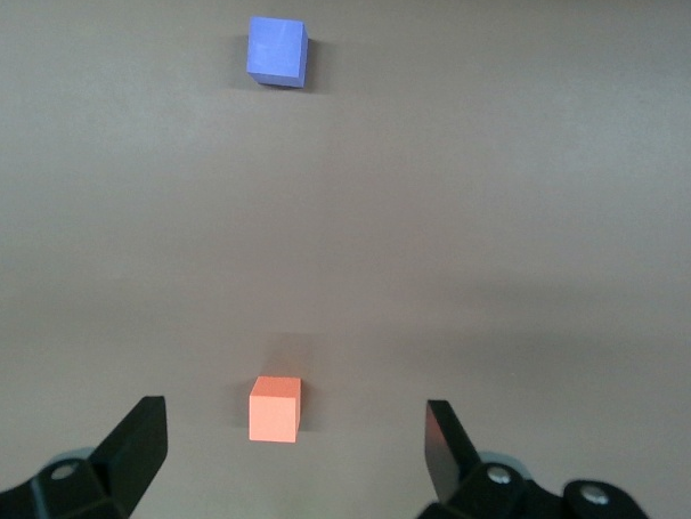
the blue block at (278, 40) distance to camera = 48.9 centimeters
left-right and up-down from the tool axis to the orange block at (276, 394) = Left by 5.4 centimeters / down by 17.8 centimeters
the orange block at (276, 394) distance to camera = 57.2 centimeters
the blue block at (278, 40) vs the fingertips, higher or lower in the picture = Higher
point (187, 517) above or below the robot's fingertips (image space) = Below
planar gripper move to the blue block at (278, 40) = Left by 4.2 centimeters / up by 25.0 centimeters
